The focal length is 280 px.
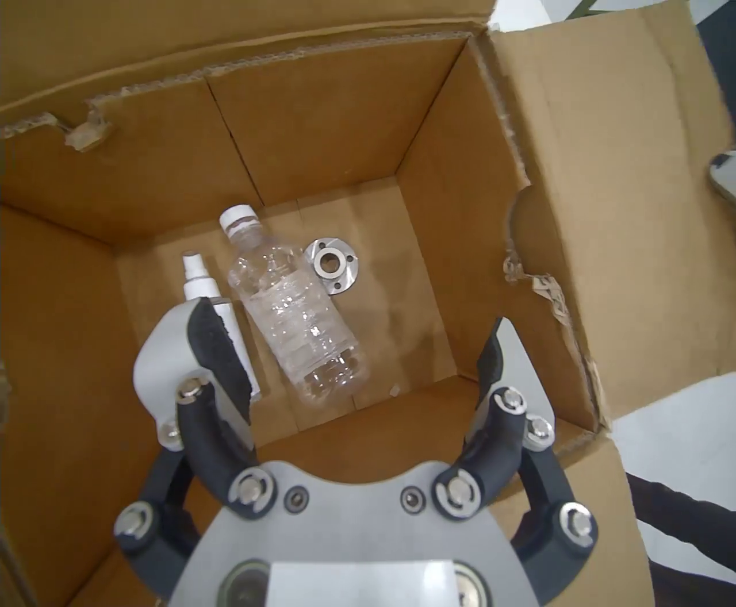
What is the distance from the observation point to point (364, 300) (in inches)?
12.75

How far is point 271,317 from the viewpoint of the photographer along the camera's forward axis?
26.8cm

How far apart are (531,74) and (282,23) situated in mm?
155

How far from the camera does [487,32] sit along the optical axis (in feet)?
0.543

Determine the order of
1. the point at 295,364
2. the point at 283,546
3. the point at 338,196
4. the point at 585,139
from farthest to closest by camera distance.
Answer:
the point at 338,196, the point at 295,364, the point at 585,139, the point at 283,546

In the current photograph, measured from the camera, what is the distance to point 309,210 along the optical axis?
1.058ft

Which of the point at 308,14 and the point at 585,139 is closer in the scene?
the point at 308,14

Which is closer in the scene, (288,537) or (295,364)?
(288,537)

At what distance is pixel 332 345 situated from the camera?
276mm

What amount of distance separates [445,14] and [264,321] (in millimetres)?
267

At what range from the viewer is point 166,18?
11.7cm

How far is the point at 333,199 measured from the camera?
1.075 feet

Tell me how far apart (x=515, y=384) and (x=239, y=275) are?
0.251 m

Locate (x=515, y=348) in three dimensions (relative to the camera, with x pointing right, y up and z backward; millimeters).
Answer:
(57, -15, -98)

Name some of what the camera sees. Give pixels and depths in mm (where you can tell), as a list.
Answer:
- round metal flange [330, 265]: 313 mm
- clear plastic bottle [294, 312]
- box [321, 115]
- white spray bottle [198, 277]

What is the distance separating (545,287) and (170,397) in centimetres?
21.6

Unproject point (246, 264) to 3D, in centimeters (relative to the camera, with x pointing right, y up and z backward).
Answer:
(-10.9, 4.1, -26.8)

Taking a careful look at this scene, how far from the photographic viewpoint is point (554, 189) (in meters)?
0.166
